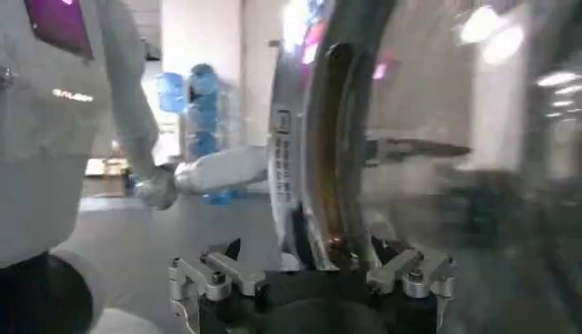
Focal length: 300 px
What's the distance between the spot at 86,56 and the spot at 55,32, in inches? 1.4 in
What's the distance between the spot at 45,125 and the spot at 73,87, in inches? 1.7 in
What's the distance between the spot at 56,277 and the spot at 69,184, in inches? 4.6 in
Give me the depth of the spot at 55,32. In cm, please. 26.5 cm
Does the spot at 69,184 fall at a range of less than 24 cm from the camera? no
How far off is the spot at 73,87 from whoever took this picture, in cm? 28.5 cm
